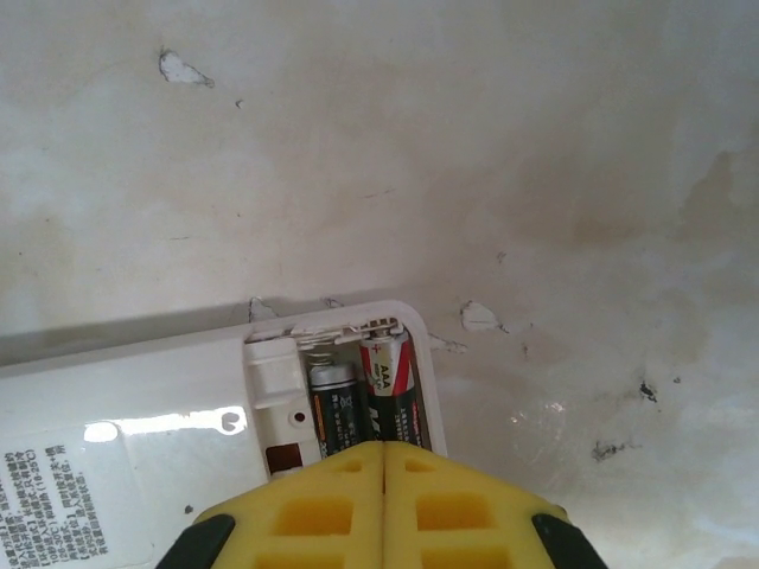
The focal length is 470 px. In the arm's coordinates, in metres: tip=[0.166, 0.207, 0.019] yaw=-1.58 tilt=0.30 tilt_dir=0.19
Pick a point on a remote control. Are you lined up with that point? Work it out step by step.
Remote control: at (131, 416)
Where the gripper would land: (386, 432)
Gap right in the image ≈ -0.049 m
Gap up in the image ≈ 0.011 m
Image right, in the arm's axes = (cos(yaw), sin(yaw)) = (cos(-1.58), sin(-1.58)) = (-0.009, -1.000)
Image up, in the arm's axes = (-sin(yaw), cos(yaw)) = (1.000, -0.009)
Move = gap right × image right + gap up × image up = -0.049 × (-0.009, -1.000) + 0.011 × (1.000, -0.009) = (0.011, 0.049) m
New position = tip + move = (0.166, 0.207) + (0.011, 0.049) = (0.177, 0.256) m
Length of the move = √(0.011² + 0.049²) = 0.050 m
Lined up (within 0.02 m)? 0.050 ≥ 0.02, so no
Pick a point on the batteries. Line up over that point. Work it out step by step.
Batteries: at (389, 391)
Where the gripper would land: (386, 432)
Gap right in the image ≈ 0.002 m
Gap up in the image ≈ 0.014 m
Image right, in the arm's axes = (cos(yaw), sin(yaw)) = (cos(-1.58), sin(-1.58)) = (-0.009, -1.000)
Image up, in the arm's axes = (-sin(yaw), cos(yaw)) = (1.000, -0.009)
Move = gap right × image right + gap up × image up = 0.002 × (-0.009, -1.000) + 0.014 × (1.000, -0.009) = (0.014, -0.002) m
New position = tip + move = (0.166, 0.207) + (0.014, -0.002) = (0.180, 0.205) m
Length of the move = √(0.014² + (-0.002)²) = 0.014 m
Already lined up (within 0.02 m)? 0.014 < 0.02, so yes
